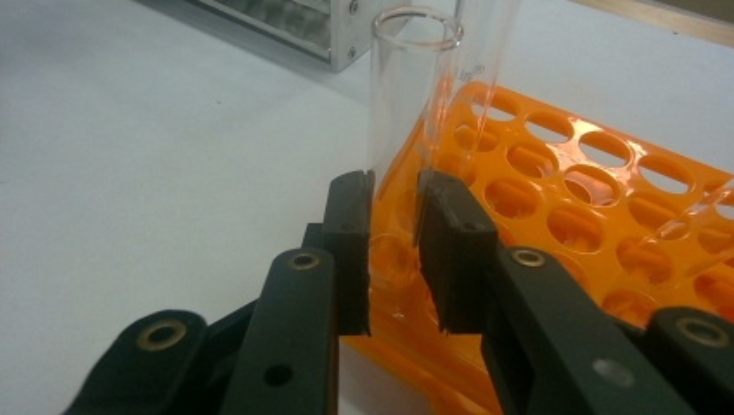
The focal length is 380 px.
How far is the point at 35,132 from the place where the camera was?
0.20m

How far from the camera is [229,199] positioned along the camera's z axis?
183mm

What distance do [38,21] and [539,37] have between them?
372 millimetres

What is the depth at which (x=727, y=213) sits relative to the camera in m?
0.13

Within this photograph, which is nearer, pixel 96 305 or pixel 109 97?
pixel 96 305

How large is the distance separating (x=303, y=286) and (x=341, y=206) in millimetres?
26

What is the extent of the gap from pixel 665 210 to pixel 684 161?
0.03 meters

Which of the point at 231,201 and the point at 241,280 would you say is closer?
the point at 241,280

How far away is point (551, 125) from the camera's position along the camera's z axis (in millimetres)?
156

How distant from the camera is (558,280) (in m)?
0.07

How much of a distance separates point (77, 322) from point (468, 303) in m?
0.15

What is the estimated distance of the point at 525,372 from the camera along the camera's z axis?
0.218 feet

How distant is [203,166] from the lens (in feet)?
0.64

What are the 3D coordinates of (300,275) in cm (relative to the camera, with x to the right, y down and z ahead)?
(-1.2, 1.3, 6.9)

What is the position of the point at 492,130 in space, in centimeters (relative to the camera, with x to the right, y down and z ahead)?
(5.0, -3.1, 15.0)

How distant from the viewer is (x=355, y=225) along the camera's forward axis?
81 mm

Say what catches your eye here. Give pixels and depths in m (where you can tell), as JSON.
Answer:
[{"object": "orange rack", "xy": [608, 197], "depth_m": 0.133}, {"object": "clear glass test tube", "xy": [407, 113]}]
